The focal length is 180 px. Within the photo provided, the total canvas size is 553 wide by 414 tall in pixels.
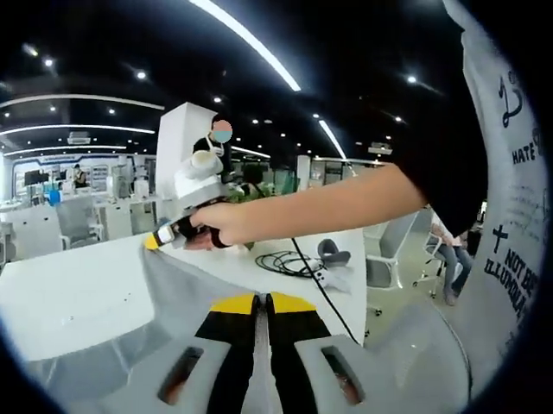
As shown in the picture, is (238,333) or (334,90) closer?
(238,333)

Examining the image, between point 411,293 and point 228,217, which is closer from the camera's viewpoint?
point 228,217

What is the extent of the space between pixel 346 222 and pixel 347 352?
0.154 metres

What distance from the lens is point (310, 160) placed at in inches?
229.58

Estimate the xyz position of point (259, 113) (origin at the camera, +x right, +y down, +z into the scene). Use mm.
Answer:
(-265, -2300, 3945)

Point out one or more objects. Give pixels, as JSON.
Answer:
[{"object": "grey towel", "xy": [186, 297]}, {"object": "white table", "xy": [77, 293]}]

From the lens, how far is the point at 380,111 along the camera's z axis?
3.210 metres

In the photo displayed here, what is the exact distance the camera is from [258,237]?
0.719ft

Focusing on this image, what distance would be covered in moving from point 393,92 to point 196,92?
3.828 metres

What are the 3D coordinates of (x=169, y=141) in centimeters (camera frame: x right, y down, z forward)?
(-203.4, -138.8, 310.9)

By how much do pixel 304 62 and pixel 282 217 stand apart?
297.6 cm

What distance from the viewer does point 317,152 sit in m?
5.696

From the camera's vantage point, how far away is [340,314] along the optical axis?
0.425 m

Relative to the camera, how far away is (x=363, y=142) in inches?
206.22

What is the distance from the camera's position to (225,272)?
2.096ft

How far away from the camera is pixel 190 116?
116.88 inches

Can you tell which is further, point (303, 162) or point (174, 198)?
point (303, 162)

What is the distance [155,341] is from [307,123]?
5.009 m
